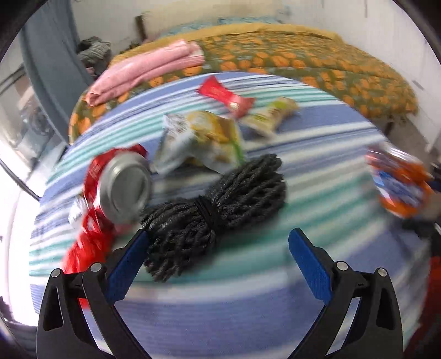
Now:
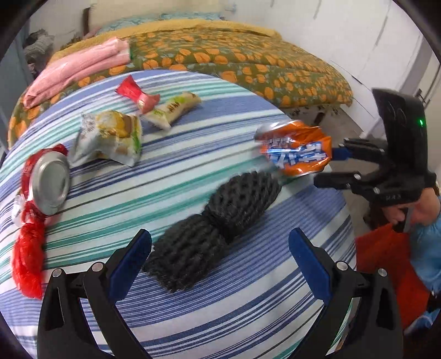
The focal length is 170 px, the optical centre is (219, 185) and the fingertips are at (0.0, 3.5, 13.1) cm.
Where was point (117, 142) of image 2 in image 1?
[215, 148]
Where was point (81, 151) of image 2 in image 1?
[170, 154]
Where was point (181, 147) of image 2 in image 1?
[288, 158]
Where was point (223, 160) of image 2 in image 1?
[333, 178]
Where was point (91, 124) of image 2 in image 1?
[180, 124]
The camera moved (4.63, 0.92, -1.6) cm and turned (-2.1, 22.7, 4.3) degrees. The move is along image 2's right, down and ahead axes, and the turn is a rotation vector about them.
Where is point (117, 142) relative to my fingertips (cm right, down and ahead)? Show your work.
In image 1: (215, 148)
Lens distortion: too large to triangulate
Depth by eye ≈ 15.5 cm
Right of the camera ≈ -11.2 cm
Down from the camera ≈ -4.6 cm
Offset = (right, down, depth) - fingertips = (-11.2, -4.6, 15.5) - (0.0, 3.5, 13.1) = (-11.2, -8.1, 2.4) cm
Between the fingers? no
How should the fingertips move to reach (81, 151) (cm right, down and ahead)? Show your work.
In image 1: (170, 154)
Lens distortion: too large to triangulate
Depth by eye ≈ 12.9 cm
Right of the camera ≈ -14.3 cm
Down from the camera ≈ -3.5 cm
Offset = (right, down, depth) - fingertips = (-14.3, -3.5, 12.9) - (0.0, 3.5, 13.1) = (-14.3, -7.0, -0.2) cm
Between the fingers? no
